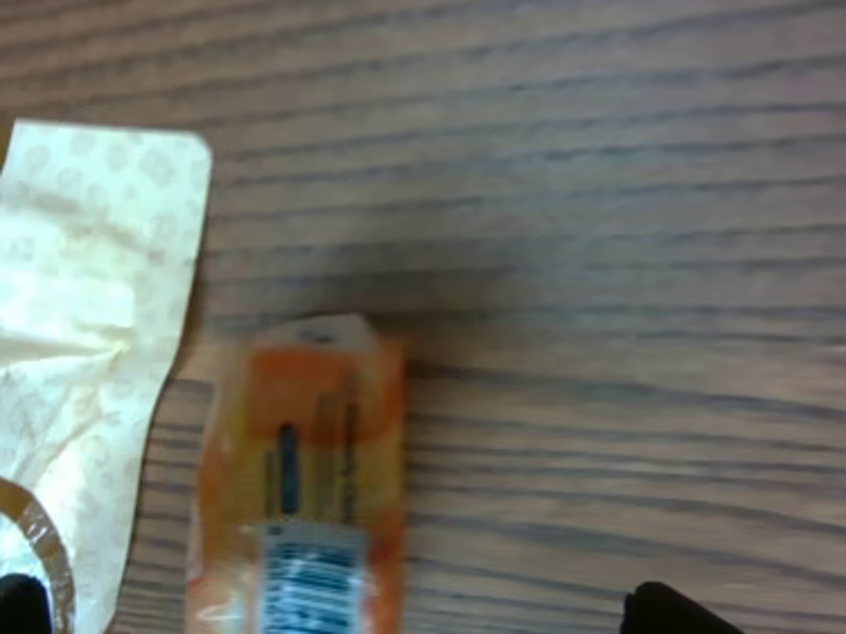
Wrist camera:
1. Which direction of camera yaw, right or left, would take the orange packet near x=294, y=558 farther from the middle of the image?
right
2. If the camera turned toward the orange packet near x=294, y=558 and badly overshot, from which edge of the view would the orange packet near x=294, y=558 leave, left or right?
right
